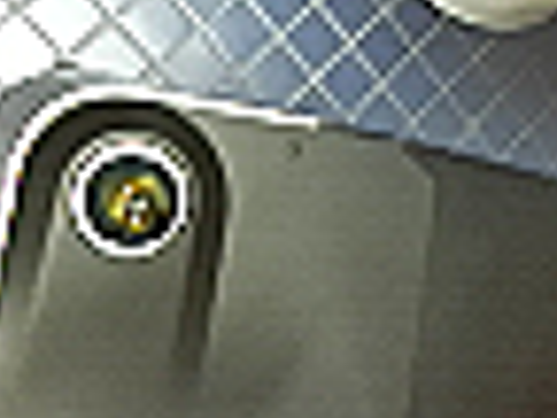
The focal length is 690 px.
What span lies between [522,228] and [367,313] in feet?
0.530

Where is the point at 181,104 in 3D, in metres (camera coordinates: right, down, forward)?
(-0.047, -0.052, 0.355)

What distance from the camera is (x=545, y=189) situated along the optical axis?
491 millimetres

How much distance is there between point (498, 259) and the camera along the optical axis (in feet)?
1.522

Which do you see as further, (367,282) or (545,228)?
(545,228)

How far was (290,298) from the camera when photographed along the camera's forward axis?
0.368 meters

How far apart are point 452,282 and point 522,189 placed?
0.094 m

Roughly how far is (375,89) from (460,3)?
0.399ft

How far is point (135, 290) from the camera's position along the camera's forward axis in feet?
1.110

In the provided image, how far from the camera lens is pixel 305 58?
0.664m

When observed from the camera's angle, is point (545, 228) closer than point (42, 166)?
No

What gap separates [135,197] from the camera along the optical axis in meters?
0.327

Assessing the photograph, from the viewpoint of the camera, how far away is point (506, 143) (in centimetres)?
74.1

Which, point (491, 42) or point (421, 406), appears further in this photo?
point (491, 42)

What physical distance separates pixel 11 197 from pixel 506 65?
0.575 m

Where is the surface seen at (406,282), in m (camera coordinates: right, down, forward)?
(0.074, 0.042, 0.391)

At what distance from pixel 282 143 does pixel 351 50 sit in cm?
33.6

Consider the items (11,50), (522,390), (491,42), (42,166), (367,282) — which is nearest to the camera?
(42,166)

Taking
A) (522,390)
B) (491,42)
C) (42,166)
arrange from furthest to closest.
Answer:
(491,42) → (522,390) → (42,166)

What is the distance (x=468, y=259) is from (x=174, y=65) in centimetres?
31.9

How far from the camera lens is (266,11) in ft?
2.132

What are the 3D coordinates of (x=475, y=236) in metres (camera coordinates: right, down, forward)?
(0.135, 0.018, 0.461)

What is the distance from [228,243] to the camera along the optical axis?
359 mm
